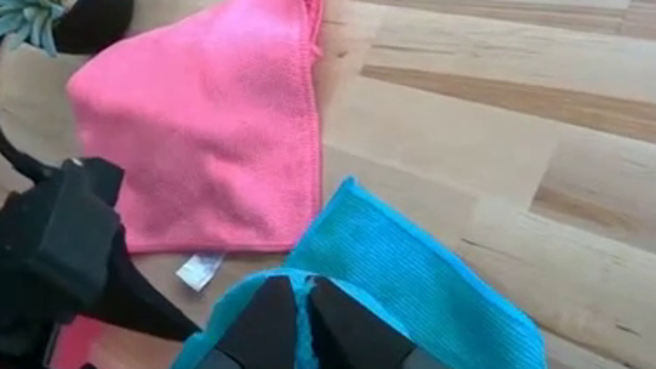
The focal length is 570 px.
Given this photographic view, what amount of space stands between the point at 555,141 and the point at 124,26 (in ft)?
1.078

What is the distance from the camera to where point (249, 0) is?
0.365 m

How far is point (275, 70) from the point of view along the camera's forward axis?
33.6cm

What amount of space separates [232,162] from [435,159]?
120 mm

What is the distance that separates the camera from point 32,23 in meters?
0.373

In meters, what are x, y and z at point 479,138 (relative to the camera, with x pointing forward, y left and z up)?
(0.292, -0.073, 0.022)

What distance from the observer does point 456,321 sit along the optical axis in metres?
0.261

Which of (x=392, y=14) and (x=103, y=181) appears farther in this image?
(x=392, y=14)

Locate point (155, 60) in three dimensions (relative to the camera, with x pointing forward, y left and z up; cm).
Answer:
(36.2, 11.3, 8.2)

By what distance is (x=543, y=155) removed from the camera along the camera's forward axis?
0.276 meters

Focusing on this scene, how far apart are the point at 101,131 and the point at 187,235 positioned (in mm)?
97

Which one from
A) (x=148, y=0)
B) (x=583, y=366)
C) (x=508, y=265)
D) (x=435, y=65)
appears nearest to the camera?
(x=583, y=366)

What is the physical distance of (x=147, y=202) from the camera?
1.203 ft

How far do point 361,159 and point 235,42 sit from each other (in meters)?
0.109

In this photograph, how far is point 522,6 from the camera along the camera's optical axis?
30.2 centimetres

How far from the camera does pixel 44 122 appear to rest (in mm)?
463

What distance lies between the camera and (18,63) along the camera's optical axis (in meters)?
0.507

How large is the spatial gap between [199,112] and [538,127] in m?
0.189

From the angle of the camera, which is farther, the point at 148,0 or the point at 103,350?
the point at 148,0

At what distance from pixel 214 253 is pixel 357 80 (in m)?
0.134

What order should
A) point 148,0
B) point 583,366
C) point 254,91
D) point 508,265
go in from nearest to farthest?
point 583,366 → point 508,265 → point 254,91 → point 148,0

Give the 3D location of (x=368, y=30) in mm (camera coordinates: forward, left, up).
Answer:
(339, -22, 90)

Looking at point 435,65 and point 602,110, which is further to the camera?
point 435,65
